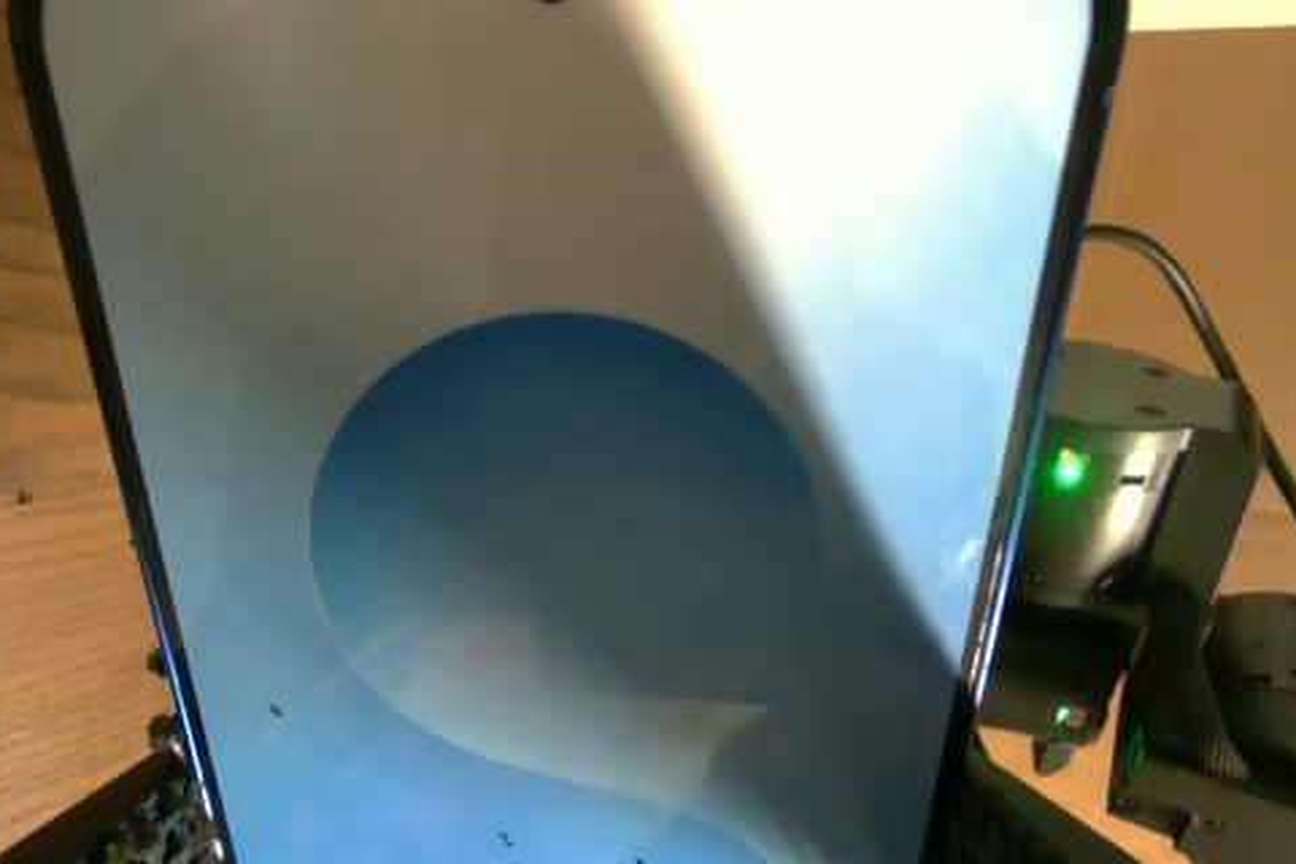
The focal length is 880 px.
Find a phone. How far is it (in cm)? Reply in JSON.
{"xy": [568, 282], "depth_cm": 6.6}
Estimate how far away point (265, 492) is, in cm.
7.4
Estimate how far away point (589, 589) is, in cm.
7.5
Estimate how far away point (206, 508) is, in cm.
7.5
